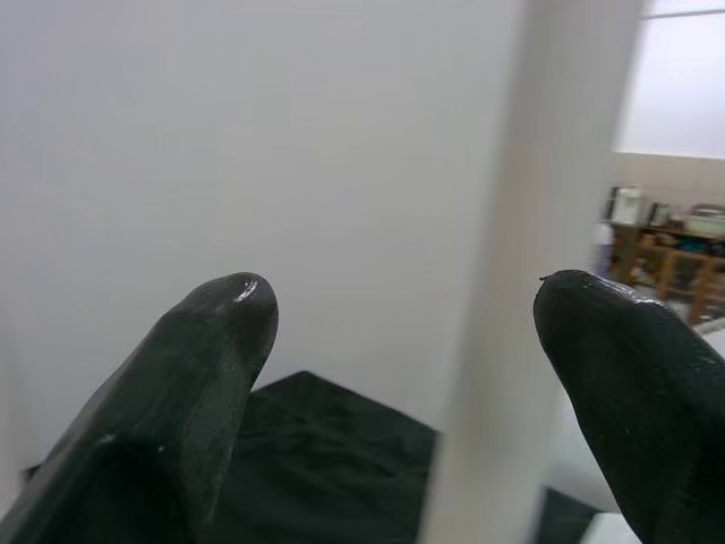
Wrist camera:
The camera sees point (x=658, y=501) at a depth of 6 centimeters.
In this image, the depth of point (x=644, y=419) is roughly 7 centimeters.
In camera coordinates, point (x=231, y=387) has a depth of 7 centimeters.
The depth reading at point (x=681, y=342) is 7 centimeters.
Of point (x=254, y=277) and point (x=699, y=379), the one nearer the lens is point (x=699, y=379).
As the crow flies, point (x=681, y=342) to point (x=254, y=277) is 8 centimeters.
